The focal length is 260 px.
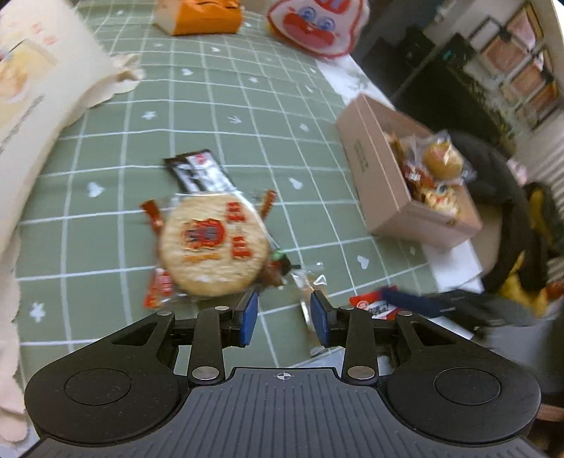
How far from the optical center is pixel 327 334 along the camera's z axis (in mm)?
98

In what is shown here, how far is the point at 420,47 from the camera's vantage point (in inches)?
63.10

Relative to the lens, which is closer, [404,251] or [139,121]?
[139,121]

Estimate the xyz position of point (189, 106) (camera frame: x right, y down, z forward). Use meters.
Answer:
(-0.107, -0.145, 0.265)

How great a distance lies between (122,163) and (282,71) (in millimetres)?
327

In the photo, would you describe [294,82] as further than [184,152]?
Yes

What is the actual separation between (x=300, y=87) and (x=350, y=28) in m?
0.246

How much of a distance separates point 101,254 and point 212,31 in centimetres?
44.4

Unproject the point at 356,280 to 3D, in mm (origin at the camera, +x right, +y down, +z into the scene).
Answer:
(73, 47, 250)

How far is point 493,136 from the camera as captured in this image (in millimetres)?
1352

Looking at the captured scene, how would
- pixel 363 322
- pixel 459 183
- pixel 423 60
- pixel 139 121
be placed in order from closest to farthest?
pixel 363 322, pixel 139 121, pixel 459 183, pixel 423 60

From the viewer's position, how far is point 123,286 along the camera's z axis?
0.160 metres

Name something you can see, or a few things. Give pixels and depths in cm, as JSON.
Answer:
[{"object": "green checked cloth", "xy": [219, 116], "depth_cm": 27.7}, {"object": "black-and-white packet", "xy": [203, 173], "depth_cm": 21.9}, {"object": "round rice cracker", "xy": [212, 245], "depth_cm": 17.7}, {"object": "cardboard box", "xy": [381, 176], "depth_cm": 27.6}]

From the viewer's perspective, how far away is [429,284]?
30.0 cm

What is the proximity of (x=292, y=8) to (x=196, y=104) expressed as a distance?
1.186ft

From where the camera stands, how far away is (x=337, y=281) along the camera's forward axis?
0.241m

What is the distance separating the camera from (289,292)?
21.5cm

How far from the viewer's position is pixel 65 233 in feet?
0.499
